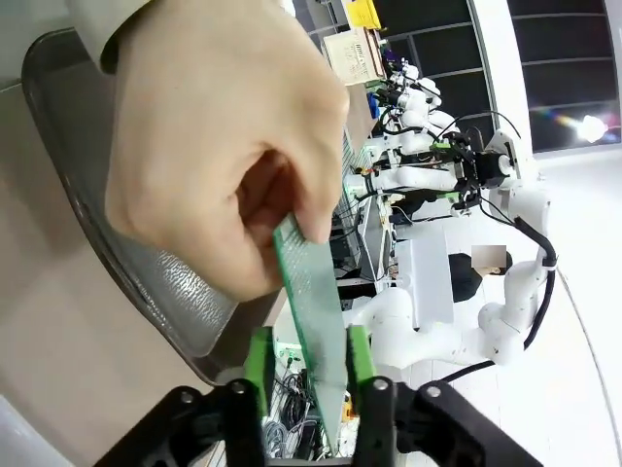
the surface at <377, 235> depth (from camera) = 91.8 in
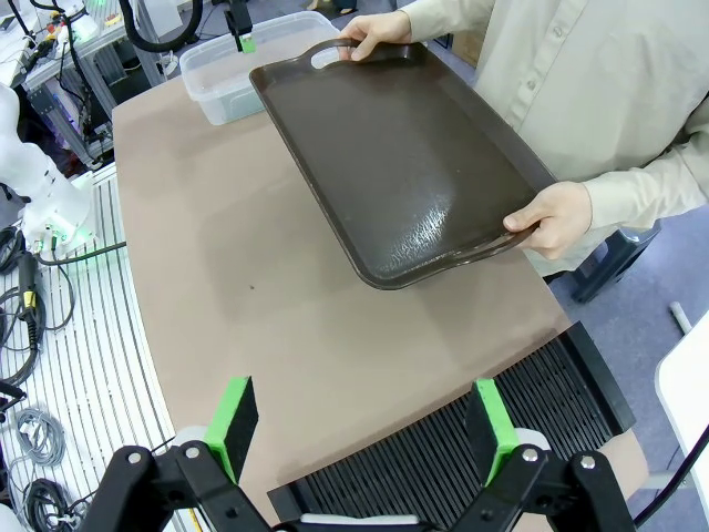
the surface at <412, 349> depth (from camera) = 21.5 in
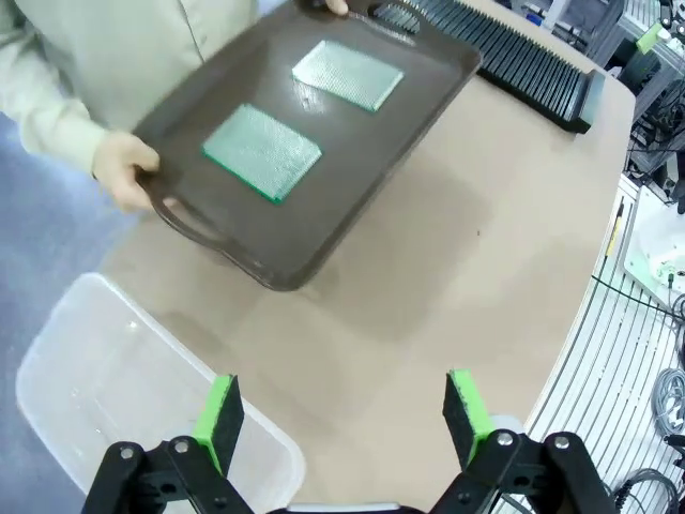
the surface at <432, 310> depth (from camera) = 18.6 in
